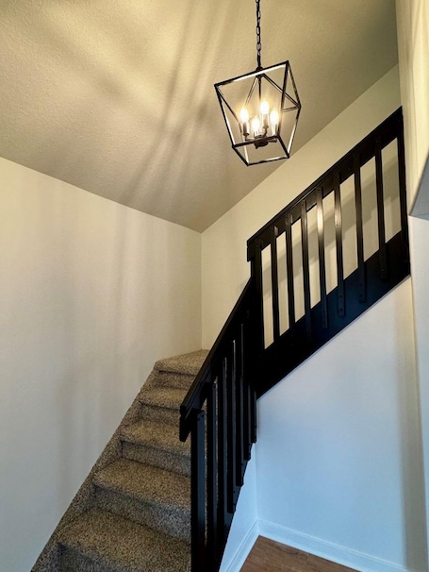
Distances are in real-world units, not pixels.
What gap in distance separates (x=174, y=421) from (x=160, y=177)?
1.83 metres

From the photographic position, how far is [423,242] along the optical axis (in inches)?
68.7

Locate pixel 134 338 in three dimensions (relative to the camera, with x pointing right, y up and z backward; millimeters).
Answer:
(-638, -410, -2442)

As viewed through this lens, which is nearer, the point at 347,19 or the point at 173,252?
the point at 347,19

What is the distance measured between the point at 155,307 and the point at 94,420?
1.00 meters

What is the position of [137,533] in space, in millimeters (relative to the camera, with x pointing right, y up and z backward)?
(-442, -1398, -1769)

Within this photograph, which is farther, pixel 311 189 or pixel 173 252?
pixel 173 252

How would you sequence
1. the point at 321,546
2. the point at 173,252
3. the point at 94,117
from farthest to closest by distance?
the point at 173,252 > the point at 321,546 > the point at 94,117

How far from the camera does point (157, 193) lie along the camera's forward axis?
2452 mm

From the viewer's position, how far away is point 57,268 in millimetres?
1843

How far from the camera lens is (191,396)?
132cm

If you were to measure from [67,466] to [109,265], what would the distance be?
50.8 inches

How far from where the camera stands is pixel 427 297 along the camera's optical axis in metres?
1.73

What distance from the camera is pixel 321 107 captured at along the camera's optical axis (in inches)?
101

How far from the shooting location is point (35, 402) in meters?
1.71

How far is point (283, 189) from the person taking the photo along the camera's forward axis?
297cm

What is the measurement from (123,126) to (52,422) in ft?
5.83

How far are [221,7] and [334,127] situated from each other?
161 cm

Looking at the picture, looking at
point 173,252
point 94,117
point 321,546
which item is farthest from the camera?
point 173,252

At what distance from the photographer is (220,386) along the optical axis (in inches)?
63.9

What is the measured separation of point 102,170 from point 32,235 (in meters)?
0.61

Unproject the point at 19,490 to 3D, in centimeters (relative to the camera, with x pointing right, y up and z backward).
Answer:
(-103, -107, -162)

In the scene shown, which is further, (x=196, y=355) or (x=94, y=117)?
(x=196, y=355)
